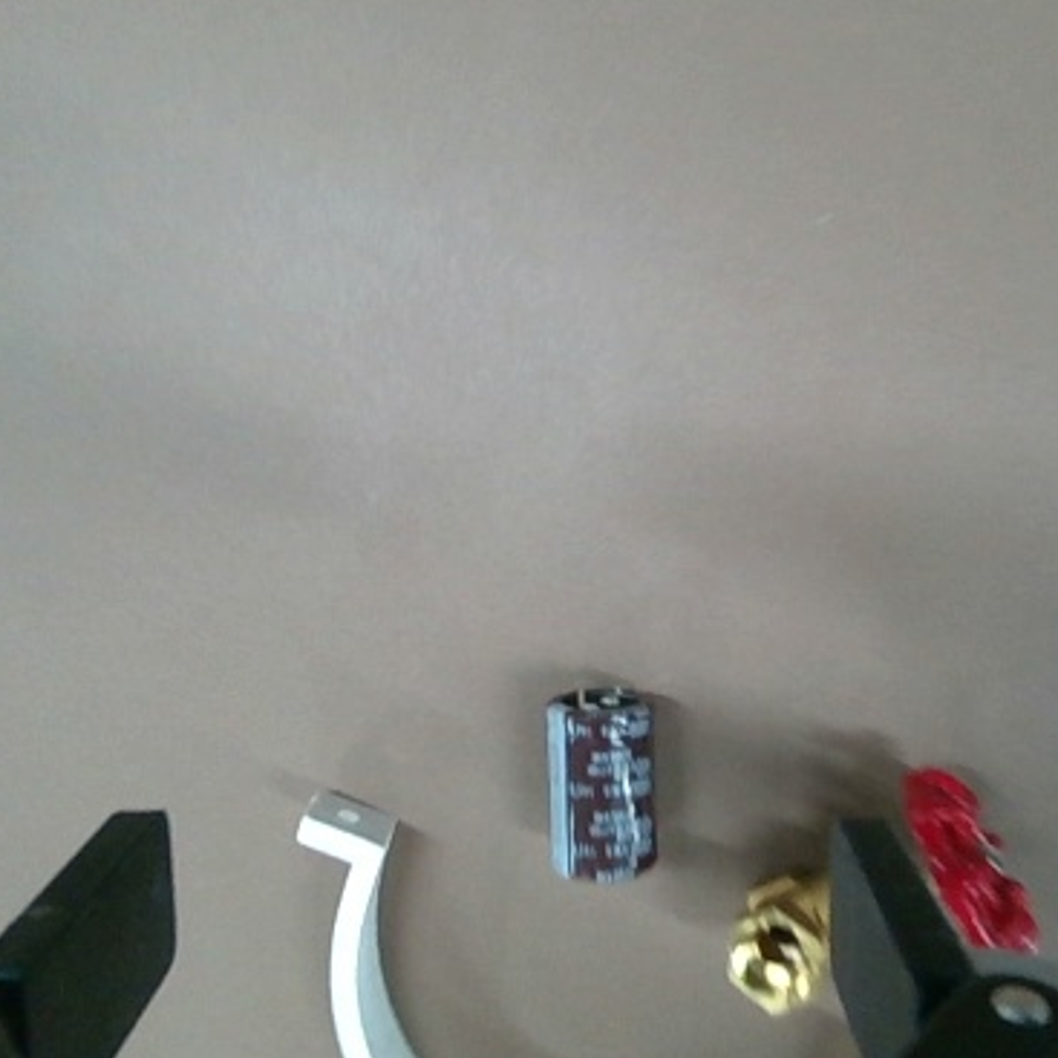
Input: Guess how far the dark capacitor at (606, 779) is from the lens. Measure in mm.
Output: 300
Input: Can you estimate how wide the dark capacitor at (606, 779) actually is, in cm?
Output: 3
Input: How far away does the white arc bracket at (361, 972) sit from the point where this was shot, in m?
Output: 0.32
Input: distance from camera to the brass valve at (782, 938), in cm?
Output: 30
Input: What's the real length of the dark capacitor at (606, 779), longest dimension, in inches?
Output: 2
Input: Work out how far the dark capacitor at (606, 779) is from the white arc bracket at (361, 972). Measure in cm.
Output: 10
